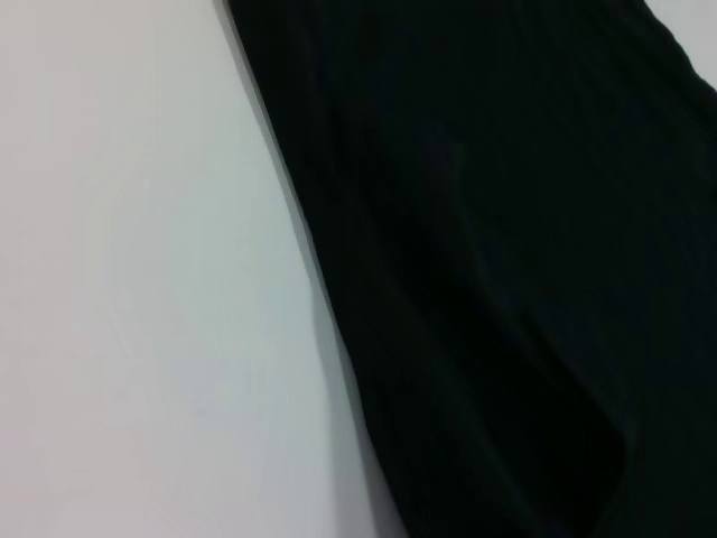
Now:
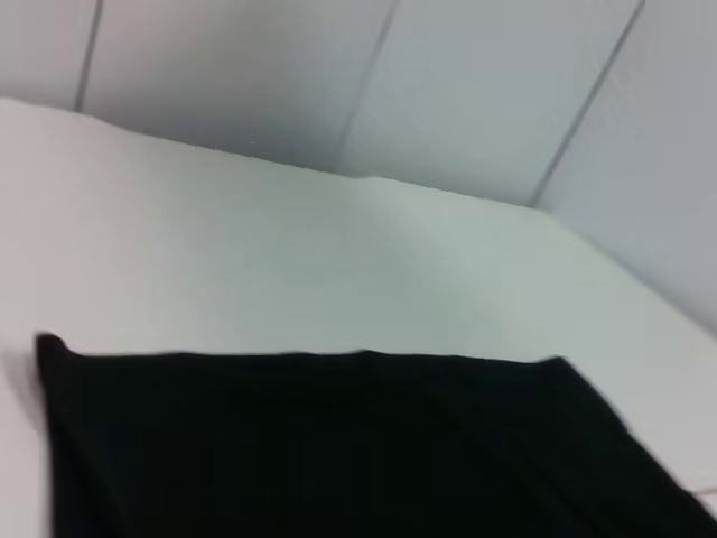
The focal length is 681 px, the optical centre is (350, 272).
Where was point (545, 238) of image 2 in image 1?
out of view
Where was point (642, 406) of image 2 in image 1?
[707, 47]
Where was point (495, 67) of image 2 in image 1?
out of view
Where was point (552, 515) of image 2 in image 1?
[613, 70]
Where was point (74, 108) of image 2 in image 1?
out of view
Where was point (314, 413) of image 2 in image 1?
out of view
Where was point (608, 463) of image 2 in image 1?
[669, 60]
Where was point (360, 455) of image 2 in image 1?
out of view
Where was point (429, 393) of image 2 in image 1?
out of view
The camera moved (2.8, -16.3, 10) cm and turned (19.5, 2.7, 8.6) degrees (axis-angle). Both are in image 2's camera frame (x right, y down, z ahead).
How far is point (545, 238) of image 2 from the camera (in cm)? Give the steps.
In image 1: out of view, so can't triangulate
Depth ≈ 105.1 cm
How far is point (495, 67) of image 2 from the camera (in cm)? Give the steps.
In image 1: out of view, so can't triangulate
Depth ≈ 99.8 cm
